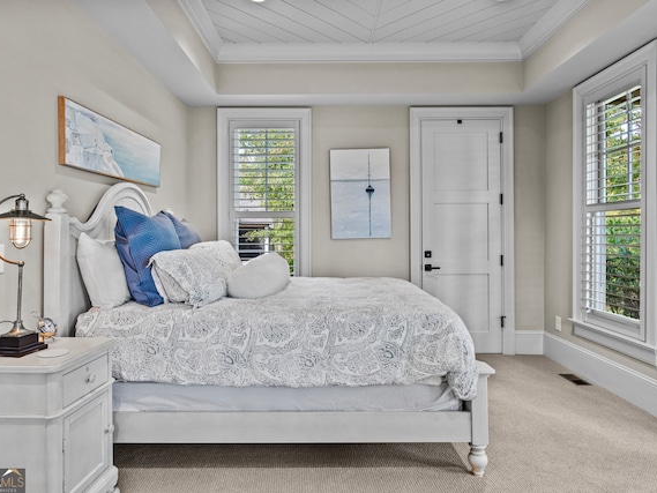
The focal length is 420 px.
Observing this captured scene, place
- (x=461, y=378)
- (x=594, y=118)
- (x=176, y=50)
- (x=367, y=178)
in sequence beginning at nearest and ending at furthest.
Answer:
(x=461, y=378), (x=176, y=50), (x=594, y=118), (x=367, y=178)

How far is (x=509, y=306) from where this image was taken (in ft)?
13.7

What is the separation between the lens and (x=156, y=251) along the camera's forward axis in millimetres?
2353

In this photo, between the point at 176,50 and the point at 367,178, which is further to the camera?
the point at 367,178

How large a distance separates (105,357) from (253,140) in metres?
2.81

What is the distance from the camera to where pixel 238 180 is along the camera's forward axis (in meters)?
4.16

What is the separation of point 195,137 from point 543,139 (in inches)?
135

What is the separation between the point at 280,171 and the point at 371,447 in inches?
106

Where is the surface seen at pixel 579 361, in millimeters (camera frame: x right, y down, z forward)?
(2083, 961, 3536)

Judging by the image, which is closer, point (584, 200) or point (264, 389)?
point (264, 389)

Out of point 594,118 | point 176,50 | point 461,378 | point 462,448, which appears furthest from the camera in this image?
point 594,118

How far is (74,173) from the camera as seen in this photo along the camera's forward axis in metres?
2.28

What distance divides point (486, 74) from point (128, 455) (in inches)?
156

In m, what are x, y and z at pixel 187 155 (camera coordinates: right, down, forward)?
(-1.39, -0.90, 4.10)

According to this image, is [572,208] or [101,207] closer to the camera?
[101,207]

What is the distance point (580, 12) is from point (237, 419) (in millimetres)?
3438

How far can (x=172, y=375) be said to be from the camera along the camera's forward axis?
1.99m

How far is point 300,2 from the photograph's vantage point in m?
2.99

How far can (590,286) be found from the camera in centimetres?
346

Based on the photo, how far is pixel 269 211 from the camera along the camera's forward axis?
4150 millimetres

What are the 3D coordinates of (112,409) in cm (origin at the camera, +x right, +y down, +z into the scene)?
(-101, 76, 194)

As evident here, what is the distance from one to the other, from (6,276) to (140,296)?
60 centimetres

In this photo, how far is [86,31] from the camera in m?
2.36
